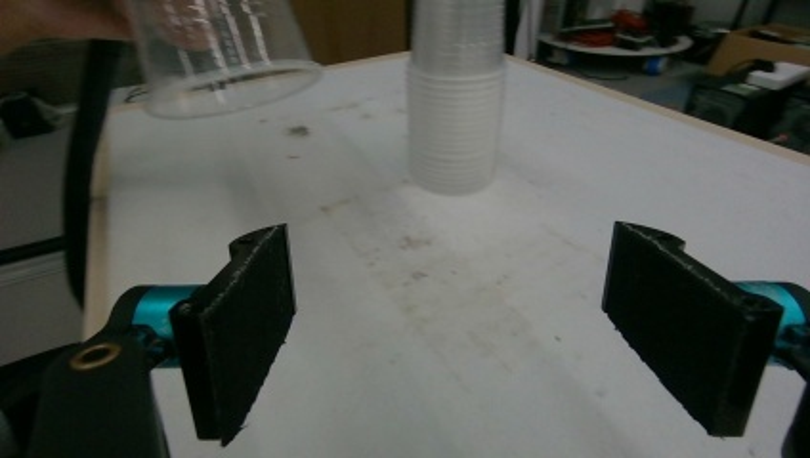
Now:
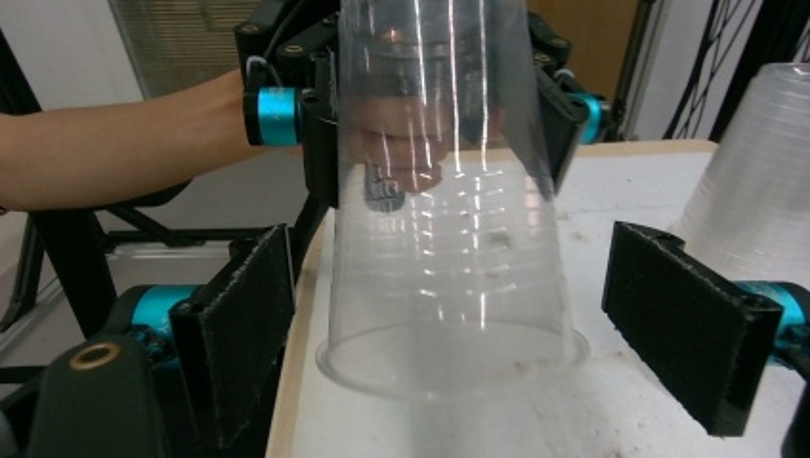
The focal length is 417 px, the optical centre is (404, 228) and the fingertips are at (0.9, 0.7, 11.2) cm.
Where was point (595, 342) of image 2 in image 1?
[385, 178]
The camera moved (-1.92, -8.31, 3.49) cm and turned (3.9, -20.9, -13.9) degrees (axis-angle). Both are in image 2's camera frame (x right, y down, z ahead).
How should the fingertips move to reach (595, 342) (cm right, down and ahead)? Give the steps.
Match in image 1: (385, 178)
Lens distortion: small
Without the rotation = (385, 178) rotated by (-3.9, 20.9, 13.9) degrees = (550, 221)
Parallax in y = 221 - 342 = -121 px
Pixels from centre = 221 - 228 = -7 px
Depth = (focal length × move down - pixels from centre × move ahead) / parallax = (417 × (-8.31) - (-7) × 3.49) / (-121) = (-3465.27 - (-24.43)) / (-121) = -3440.84 / (-121) = 28.4 cm
Right of the camera = (x - centre x) × depth / focal length = (595 - 404) × 28.4 / 417 = 13.0 cm
Down from the camera = (y - centre y) × depth / focal length = (342 - 228) × 28.4 / 417 = 7.8 cm
From the fingertips = (right, down, depth) - fingertips = (13.0, 7.8, 28.4) - (0.9, 0.7, 11.2) = (12.1, 7.1, 17.2) cm
Between the fingers? no
